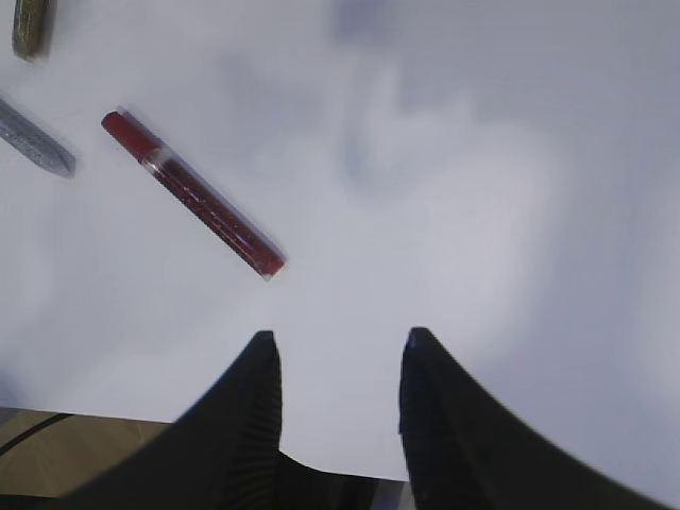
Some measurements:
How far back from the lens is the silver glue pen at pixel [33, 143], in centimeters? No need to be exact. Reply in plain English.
The silver glue pen at pixel [33, 143] appears at a camera distance of 32 cm.
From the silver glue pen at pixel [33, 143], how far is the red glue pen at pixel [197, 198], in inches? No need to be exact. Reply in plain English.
The straight-line distance between the silver glue pen at pixel [33, 143] and the red glue pen at pixel [197, 198] is 5 in.
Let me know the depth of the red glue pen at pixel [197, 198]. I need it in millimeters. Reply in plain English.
From the lens, the red glue pen at pixel [197, 198] is about 292 mm away.
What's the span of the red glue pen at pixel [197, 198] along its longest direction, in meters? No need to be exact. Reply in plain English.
At full length, the red glue pen at pixel [197, 198] measures close to 0.13 m.
